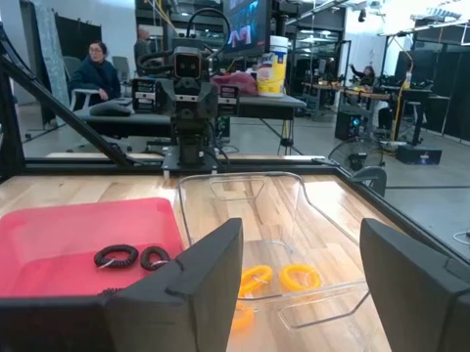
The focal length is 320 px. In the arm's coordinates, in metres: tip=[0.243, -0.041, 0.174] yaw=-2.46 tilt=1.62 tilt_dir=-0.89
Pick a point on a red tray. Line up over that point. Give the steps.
Red tray: pixel (32, 260)
Going straight down, the gripper lands: below the image
Offset right in the image ~ -0.295 m
Offset up in the image ~ 0.241 m
Image right, in the arm's axes = (cos(yaw), sin(yaw)) = (cos(-2.46), sin(-2.46)) = (-0.777, -0.630)
Image up, in the arm's axes = (-sin(yaw), cos(yaw)) = (0.630, -0.777)
Move = offset right * image right + offset up * image up = -0.295 * (-0.777, -0.630) + 0.241 * (0.630, -0.777) = (0.381, -0.001) m
New position = tip + move = (0.243, -0.041) + (0.381, -0.001) = (0.624, -0.042) m
Distance to move = sqrt(0.381**2 + (-0.001)**2) = 0.381 m
Lined up before moving (within 0.02 m)? 0.381 >= 0.02, so no
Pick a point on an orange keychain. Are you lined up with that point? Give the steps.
Orange keychain: pixel (310, 284)
Going straight down, the gripper lands: below the image
Offset right in the image ~ 0.050 m
Offset up in the image ~ 0.230 m
Image right, in the arm's axes = (cos(yaw), sin(yaw)) = (cos(-2.46), sin(-2.46)) = (-0.777, -0.630)
Image up, in the arm's axes = (-sin(yaw), cos(yaw)) = (0.630, -0.777)
Move = offset right * image right + offset up * image up = 0.050 * (-0.777, -0.630) + 0.230 * (0.630, -0.777) = (0.106, -0.210) m
New position = tip + move = (0.243, -0.041) + (0.106, -0.210) = (0.349, -0.251) m
Distance to move = sqrt(0.106**2 + (-0.210)**2) = 0.235 m
Lined up (within 0.02 m)? 0.235 >= 0.02, so no
